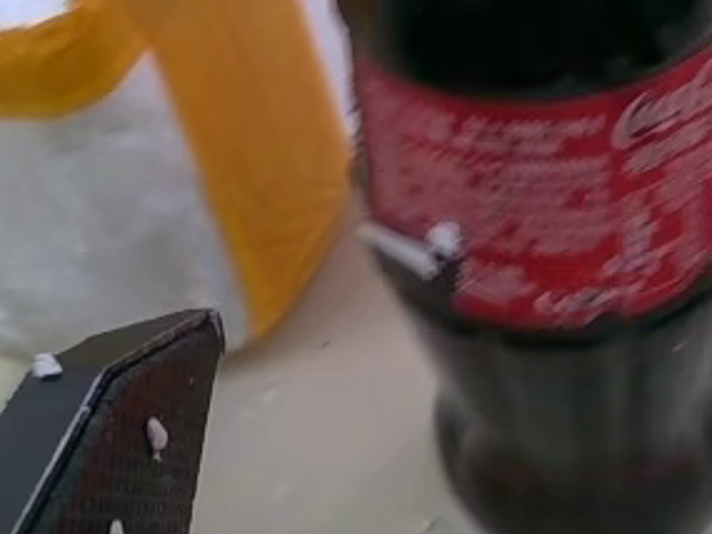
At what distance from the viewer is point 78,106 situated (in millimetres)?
159

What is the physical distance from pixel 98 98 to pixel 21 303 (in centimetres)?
7.0

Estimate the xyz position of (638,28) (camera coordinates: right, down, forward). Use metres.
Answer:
(0.029, -0.025, 0.101)

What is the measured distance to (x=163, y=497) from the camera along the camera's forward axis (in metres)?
0.084

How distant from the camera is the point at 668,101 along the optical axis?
107mm

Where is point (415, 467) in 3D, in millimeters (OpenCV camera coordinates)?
(12, 41, 198)

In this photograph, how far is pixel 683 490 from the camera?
0.577ft

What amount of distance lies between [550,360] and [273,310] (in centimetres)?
10.3

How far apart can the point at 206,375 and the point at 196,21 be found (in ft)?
0.314

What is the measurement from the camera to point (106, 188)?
0.580 ft

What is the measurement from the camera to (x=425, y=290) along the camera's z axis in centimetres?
12.7

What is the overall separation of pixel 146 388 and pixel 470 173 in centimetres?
4.7

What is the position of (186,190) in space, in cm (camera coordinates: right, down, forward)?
(-3.1, -1.4, 18.5)

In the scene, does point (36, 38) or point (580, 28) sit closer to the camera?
point (580, 28)

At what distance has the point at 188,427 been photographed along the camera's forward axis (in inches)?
3.62

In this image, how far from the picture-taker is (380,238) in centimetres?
12.9

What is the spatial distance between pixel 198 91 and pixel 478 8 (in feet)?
0.294

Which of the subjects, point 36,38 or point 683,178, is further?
point 36,38

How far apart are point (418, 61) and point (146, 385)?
4.6cm

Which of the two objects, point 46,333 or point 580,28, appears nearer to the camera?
point 580,28

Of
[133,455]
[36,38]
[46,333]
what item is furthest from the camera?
[46,333]

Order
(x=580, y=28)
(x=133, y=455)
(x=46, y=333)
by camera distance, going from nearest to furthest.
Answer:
(x=133, y=455) < (x=580, y=28) < (x=46, y=333)

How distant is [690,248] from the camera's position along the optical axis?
121 mm
